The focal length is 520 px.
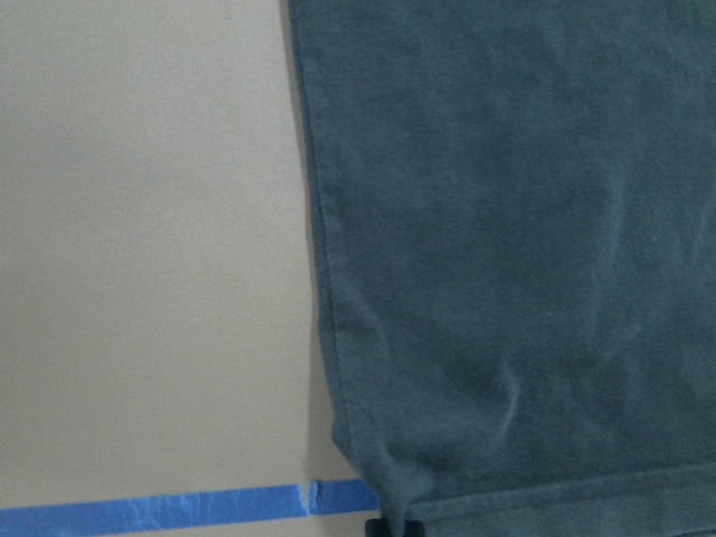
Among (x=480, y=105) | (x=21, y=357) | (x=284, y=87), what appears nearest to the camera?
(x=21, y=357)

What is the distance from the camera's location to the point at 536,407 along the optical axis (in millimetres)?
200

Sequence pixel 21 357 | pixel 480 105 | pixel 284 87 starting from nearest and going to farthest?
1. pixel 21 357
2. pixel 284 87
3. pixel 480 105

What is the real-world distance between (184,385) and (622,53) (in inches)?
9.01

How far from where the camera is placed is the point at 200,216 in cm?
17.7

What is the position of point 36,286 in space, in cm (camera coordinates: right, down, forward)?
(-10.6, 0.5, 17.0)

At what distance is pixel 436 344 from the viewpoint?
19.4 cm

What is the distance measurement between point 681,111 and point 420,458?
0.19m

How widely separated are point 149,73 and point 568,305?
0.18 meters

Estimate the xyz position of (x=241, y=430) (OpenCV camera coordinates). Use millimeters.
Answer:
(-39, 53, 175)

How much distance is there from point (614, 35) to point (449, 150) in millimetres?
99

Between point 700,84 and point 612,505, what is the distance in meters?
0.19

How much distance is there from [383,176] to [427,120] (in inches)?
1.23

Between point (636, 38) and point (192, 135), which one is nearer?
point (192, 135)

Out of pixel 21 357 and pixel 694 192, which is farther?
pixel 694 192

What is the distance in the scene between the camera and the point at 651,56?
0.23 metres

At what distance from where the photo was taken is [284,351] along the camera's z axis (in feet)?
0.59

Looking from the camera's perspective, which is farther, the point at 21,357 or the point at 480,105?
the point at 480,105

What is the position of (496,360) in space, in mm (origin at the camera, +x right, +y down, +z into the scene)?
(52, 34, 198)

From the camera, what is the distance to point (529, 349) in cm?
20.2

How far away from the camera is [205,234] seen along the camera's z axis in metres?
0.18

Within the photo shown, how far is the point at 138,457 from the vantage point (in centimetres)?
17.0

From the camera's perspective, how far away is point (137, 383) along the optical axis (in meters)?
0.17
